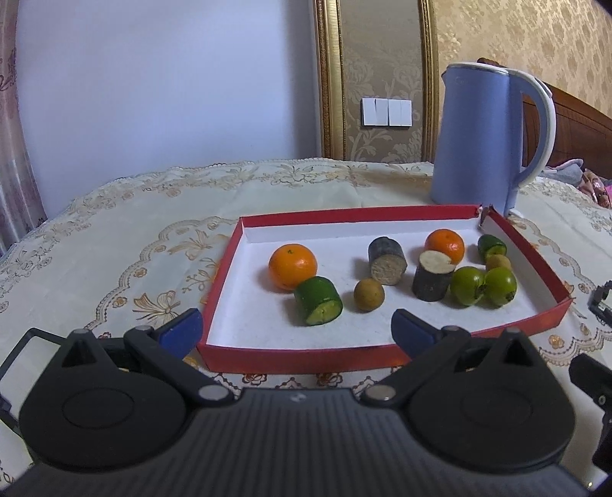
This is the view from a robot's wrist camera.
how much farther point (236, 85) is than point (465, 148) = 480 mm
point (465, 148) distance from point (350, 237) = 218 mm
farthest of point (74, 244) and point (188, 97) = point (188, 97)
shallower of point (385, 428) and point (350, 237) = point (385, 428)
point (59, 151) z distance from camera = 806 mm
